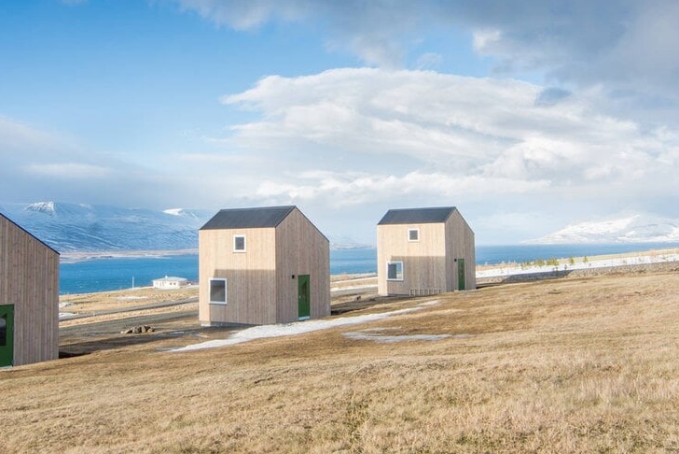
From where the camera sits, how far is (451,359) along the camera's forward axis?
15.5 m

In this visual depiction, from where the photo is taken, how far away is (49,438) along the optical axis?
10979mm

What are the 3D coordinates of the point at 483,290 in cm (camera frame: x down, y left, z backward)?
(438, -1009, -4507)

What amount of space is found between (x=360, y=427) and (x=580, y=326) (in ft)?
47.7

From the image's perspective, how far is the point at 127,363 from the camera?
21670 millimetres

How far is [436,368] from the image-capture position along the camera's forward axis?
14.1m

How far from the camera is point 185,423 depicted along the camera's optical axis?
442 inches

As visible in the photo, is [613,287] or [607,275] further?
[607,275]

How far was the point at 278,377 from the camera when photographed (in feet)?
48.6

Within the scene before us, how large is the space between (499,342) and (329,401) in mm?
8775

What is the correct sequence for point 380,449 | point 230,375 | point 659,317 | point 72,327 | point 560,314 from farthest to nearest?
point 72,327, point 560,314, point 659,317, point 230,375, point 380,449

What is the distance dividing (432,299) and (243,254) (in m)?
13.2

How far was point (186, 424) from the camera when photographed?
11.2 metres

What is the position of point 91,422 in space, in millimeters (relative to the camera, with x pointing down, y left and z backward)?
(3647, 4646, -11819)

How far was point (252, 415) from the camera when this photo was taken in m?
11.3

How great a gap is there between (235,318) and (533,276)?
33109 mm

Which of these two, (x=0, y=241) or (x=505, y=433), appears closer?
(x=505, y=433)

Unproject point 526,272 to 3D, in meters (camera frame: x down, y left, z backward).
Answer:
(4.83, -20.23, -69.60)

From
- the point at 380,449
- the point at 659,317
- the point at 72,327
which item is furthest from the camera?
the point at 72,327

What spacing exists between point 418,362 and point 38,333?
58.3 ft

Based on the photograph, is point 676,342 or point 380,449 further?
point 676,342

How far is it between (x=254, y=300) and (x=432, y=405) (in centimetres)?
2465

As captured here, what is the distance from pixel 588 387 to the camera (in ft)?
36.9
